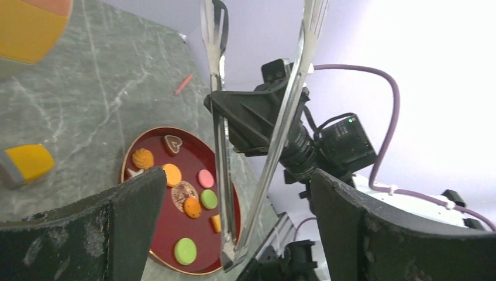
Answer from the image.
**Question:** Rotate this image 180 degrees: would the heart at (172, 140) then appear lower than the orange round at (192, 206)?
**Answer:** yes

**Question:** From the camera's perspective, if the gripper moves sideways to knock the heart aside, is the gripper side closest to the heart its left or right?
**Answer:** left

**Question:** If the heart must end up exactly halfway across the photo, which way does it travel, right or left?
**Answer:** right

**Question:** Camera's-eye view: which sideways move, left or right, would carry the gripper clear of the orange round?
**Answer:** right

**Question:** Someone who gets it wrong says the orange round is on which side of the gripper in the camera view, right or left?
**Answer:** right

